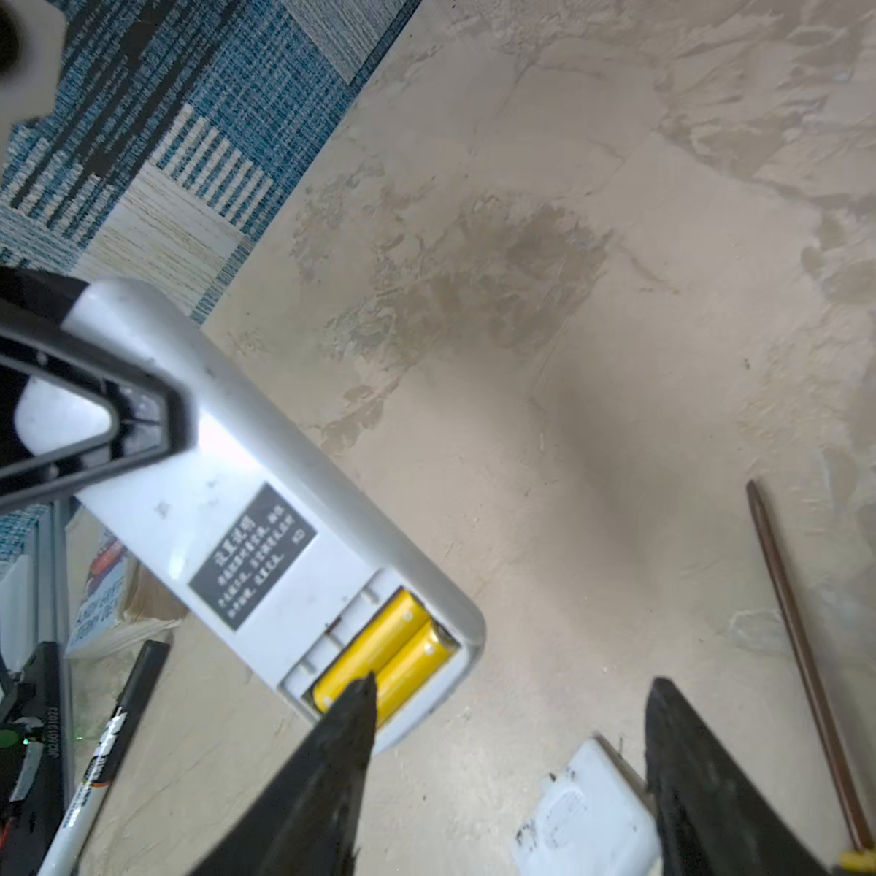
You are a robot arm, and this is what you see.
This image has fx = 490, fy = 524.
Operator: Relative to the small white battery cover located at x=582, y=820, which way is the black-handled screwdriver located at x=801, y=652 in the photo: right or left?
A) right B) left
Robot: A
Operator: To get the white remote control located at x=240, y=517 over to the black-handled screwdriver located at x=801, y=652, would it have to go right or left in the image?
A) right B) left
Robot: A
